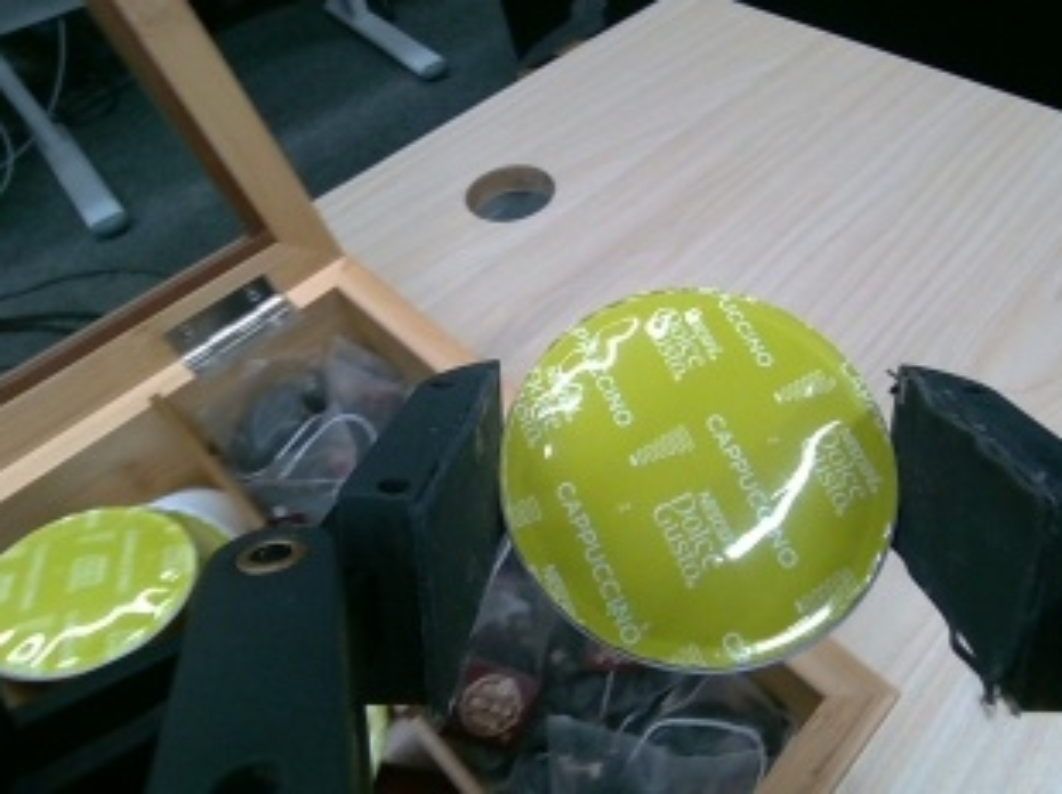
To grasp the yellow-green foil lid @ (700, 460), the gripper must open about 1.8 inches.
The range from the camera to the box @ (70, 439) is 9.1 inches.
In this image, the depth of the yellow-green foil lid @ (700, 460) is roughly 3.3 inches.
